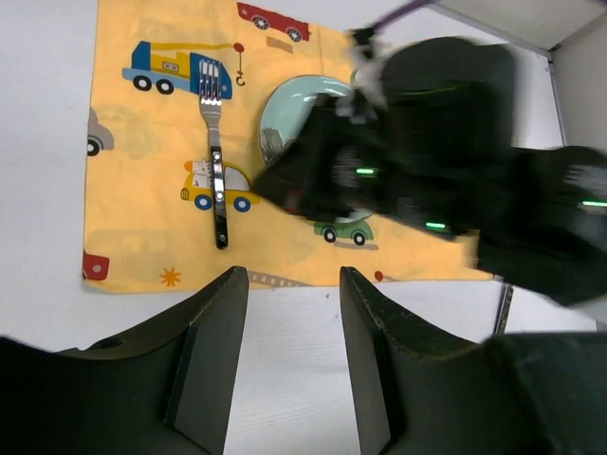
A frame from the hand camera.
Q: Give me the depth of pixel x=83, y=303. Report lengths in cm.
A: 34 cm or so.
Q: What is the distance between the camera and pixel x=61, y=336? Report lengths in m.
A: Around 0.33 m.
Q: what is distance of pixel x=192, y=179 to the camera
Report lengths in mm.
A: 404 mm, roughly.
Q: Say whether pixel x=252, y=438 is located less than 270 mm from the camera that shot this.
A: Nope.
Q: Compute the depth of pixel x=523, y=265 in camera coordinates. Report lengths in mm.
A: Maybe 197 mm.
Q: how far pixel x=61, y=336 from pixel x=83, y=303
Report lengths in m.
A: Approximately 0.03 m.
